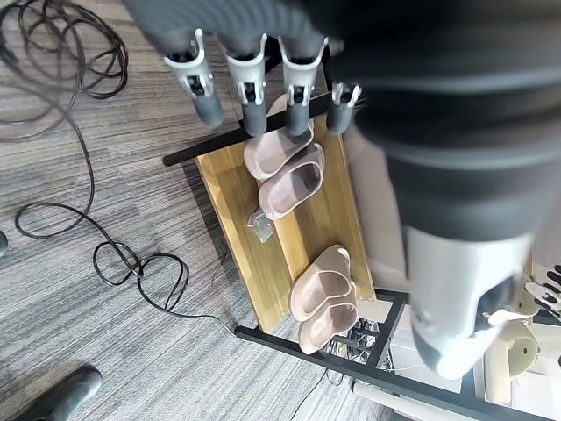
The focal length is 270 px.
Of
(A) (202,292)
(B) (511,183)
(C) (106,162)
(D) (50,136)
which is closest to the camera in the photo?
(B) (511,183)

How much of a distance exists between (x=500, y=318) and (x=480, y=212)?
0.06 m

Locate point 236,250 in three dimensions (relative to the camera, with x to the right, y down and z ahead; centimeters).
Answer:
(-14.5, 6.7, 77.7)

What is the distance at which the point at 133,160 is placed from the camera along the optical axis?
657 millimetres

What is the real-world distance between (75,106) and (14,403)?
1.907 ft

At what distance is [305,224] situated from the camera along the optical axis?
0.73 metres

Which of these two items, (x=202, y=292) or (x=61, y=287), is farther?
(x=202, y=292)

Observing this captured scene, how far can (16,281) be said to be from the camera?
501mm

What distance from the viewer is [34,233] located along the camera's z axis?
1.713ft

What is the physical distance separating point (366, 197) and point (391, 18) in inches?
31.91

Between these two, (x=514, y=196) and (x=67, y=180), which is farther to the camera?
(x=67, y=180)

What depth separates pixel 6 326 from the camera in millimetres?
489

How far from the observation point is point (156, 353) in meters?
0.71

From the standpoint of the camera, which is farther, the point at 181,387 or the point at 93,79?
the point at 181,387

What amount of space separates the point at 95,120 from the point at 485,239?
73.8 cm

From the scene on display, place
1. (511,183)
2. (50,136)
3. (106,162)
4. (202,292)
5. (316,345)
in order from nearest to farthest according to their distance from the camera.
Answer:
(511,183) → (50,136) → (106,162) → (316,345) → (202,292)

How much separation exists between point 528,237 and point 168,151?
30.50 inches

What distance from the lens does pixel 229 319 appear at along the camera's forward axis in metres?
0.89

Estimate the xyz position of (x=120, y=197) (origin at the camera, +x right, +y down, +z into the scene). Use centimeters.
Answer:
(-38.6, -6.8, 63.7)

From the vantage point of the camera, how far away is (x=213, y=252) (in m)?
0.84

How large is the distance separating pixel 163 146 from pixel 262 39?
2.287ft

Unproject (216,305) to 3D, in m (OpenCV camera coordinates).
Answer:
(-0.217, 0.243, 0.848)

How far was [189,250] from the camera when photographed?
774mm
